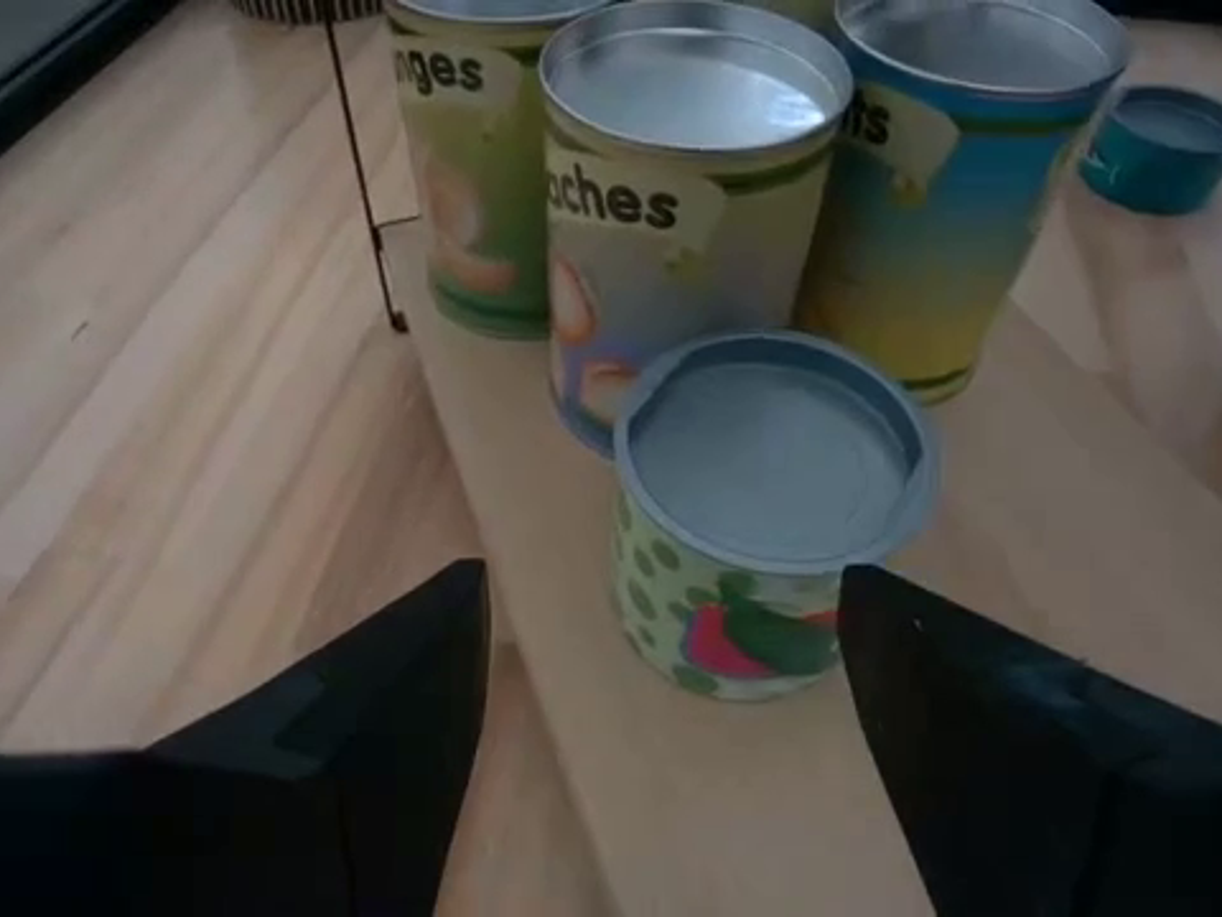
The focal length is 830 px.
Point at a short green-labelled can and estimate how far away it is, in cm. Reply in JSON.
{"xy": [767, 510], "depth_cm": 16.5}
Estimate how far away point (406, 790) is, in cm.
7.3
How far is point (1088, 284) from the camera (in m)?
0.36
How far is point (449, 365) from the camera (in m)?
0.26
